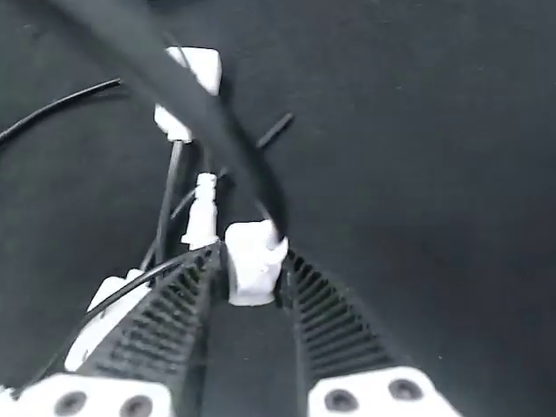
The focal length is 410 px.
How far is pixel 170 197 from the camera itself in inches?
9.48

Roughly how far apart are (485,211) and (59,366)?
0.25 metres

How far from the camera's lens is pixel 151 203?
240 millimetres

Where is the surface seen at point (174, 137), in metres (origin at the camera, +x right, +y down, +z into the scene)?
(-0.062, -0.042, 0.241)

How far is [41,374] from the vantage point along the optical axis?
0.21 metres

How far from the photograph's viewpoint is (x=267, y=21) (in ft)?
0.88

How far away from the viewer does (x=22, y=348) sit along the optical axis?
0.727 ft

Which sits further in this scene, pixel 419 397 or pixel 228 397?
pixel 228 397

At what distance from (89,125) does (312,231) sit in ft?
0.50

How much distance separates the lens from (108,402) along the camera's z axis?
2.83 inches

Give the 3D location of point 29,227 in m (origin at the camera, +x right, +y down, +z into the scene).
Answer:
(-0.146, 0.011, 0.237)

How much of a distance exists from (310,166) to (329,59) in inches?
2.91

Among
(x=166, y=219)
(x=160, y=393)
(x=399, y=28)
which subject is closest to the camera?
(x=160, y=393)

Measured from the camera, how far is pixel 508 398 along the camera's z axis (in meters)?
0.21

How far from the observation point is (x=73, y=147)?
249mm

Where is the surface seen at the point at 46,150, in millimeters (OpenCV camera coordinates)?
(-142, -35, 249)

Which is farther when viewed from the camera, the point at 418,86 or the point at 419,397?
the point at 418,86

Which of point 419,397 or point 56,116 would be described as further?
point 56,116

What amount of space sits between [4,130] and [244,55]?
15.8 centimetres

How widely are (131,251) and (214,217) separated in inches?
2.10

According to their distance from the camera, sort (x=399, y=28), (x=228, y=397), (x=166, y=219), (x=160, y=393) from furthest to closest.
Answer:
(x=399, y=28) → (x=166, y=219) → (x=228, y=397) → (x=160, y=393)

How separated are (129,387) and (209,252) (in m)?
0.06

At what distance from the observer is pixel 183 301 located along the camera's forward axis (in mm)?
102
